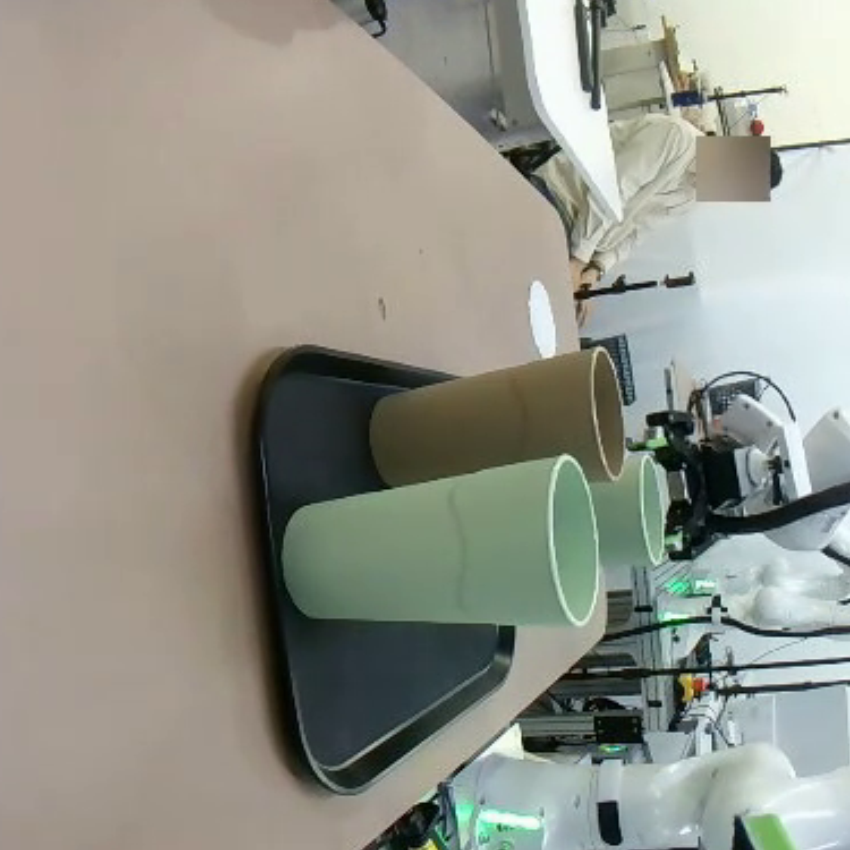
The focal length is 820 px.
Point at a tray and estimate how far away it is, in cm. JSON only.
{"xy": [368, 687], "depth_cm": 50.8}
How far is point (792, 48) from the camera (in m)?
4.098
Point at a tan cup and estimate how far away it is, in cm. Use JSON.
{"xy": [542, 409], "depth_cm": 48.7}
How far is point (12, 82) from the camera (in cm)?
25.5
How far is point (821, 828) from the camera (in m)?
0.824
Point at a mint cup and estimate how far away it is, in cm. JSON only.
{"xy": [493, 545], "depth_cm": 38.5}
